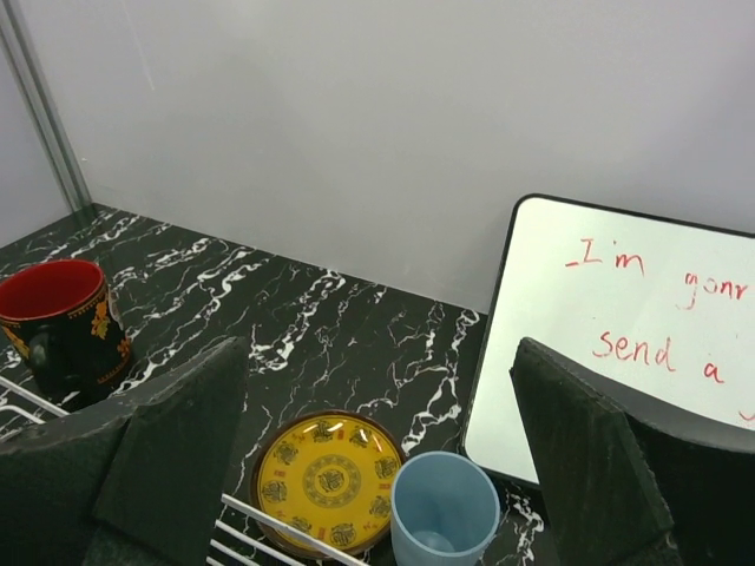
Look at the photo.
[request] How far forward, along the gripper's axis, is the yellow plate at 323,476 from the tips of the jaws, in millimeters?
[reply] 67 millimeters.
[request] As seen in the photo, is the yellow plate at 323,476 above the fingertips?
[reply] No.
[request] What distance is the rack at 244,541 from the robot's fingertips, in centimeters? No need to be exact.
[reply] 34 centimeters.
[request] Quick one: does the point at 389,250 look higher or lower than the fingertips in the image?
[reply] Higher.
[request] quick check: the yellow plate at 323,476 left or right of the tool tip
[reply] Left.
